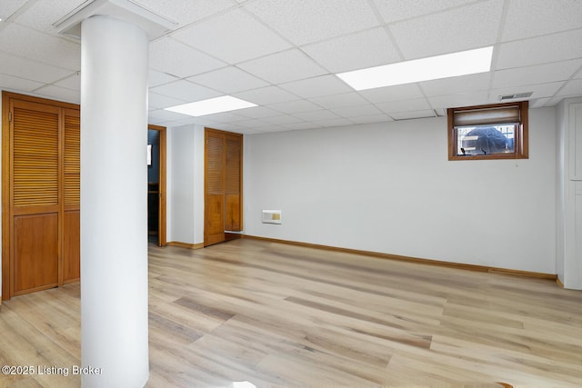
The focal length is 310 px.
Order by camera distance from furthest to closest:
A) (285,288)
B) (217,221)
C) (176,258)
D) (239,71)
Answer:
(217,221)
(176,258)
(285,288)
(239,71)

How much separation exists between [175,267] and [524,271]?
202 inches

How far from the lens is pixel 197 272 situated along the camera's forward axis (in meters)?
4.48

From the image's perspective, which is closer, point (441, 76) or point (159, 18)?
point (159, 18)

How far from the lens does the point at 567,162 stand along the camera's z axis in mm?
3787

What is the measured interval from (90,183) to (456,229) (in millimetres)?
4900

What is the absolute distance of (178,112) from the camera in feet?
15.5

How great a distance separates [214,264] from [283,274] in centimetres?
121

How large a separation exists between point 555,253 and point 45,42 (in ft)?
20.1

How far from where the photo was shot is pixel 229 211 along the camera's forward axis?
6.77 m

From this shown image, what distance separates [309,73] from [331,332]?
2417 mm

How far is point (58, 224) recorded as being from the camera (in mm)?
3930

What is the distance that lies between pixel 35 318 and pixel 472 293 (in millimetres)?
4766

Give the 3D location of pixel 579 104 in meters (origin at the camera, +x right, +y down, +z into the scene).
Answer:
(3.52, -1.09, 3.72)

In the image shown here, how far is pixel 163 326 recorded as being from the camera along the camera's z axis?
2.81 metres

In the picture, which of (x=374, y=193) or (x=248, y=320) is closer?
(x=248, y=320)

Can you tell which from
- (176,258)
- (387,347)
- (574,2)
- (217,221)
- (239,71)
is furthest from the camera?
(217,221)

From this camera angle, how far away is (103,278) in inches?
71.1

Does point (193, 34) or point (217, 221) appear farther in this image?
point (217, 221)

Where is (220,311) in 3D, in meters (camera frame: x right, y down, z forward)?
(-0.73, 1.21, 3.15)

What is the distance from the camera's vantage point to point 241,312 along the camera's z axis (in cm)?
312

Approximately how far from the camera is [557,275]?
163 inches

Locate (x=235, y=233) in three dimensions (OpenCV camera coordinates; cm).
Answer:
(-126, 92, 700)
